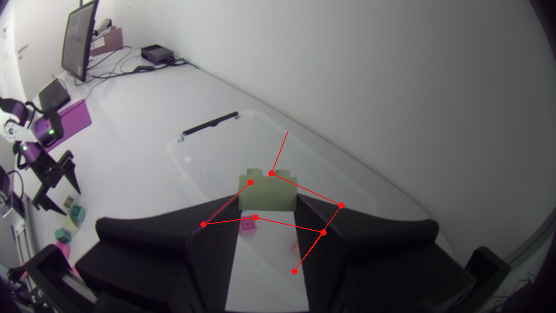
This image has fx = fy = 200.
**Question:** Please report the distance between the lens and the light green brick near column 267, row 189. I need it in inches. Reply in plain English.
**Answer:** The light green brick near column 267, row 189 appears at a camera distance of 4.0 inches.

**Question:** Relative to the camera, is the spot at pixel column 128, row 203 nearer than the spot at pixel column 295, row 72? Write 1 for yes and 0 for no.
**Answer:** 1

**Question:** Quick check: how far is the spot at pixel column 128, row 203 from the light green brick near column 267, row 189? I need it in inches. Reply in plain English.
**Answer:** The direct distance between the spot at pixel column 128, row 203 and the light green brick near column 267, row 189 works out to 15.8 inches.

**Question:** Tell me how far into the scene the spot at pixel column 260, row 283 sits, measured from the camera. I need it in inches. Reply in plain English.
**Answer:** The spot at pixel column 260, row 283 is at a depth of 11.6 inches.

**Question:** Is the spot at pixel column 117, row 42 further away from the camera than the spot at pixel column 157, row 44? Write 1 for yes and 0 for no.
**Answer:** 1

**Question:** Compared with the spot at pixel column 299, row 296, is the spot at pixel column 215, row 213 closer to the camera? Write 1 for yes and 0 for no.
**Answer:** 1

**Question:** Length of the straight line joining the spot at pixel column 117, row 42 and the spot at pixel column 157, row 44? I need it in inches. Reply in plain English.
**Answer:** Going straight from the spot at pixel column 117, row 42 to the spot at pixel column 157, row 44 covers 44.9 inches.

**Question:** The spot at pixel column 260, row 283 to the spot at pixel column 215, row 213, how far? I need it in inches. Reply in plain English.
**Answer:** The spot at pixel column 260, row 283 and the spot at pixel column 215, row 213 are 12.6 inches apart.

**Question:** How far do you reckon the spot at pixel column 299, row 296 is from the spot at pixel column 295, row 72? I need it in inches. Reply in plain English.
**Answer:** From the spot at pixel column 299, row 296 to the spot at pixel column 295, row 72 it is 23.7 inches.

